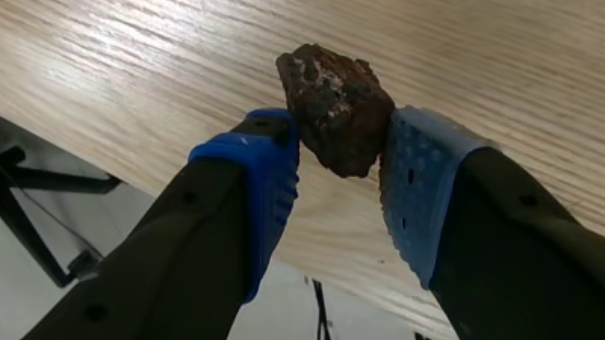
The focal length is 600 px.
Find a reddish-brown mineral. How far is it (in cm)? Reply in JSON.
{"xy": [339, 105], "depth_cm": 12.8}
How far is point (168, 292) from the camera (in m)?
0.082
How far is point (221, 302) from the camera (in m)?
0.106
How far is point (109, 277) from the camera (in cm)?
8.2
